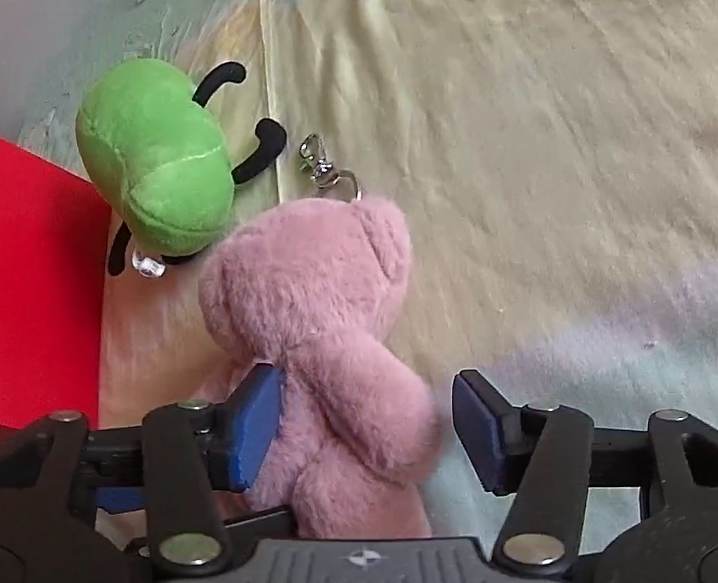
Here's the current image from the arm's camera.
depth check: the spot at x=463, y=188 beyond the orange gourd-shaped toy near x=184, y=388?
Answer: not visible
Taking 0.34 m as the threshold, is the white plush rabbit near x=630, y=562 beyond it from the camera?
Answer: can't see any white plush rabbit
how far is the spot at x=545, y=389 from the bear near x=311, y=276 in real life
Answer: roughly 0.070 m
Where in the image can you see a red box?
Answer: x=5, y=292
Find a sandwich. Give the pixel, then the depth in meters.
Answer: not in the image
